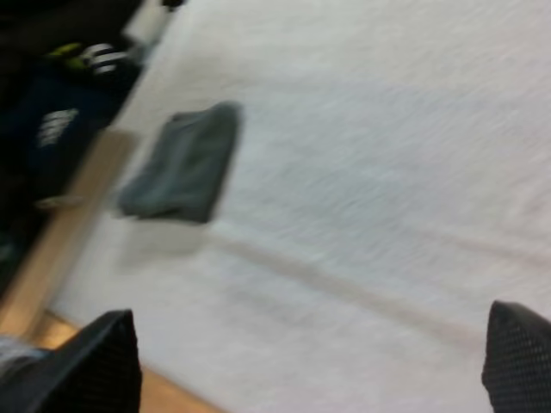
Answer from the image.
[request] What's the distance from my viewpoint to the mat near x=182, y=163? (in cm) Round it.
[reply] 65 centimetres
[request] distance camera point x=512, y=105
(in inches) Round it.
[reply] 18 inches
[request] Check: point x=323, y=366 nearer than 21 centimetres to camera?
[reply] no
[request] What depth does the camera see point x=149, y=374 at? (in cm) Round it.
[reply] 58 centimetres
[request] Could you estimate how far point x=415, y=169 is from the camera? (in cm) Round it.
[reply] 49 centimetres
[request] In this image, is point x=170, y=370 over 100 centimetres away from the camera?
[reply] no
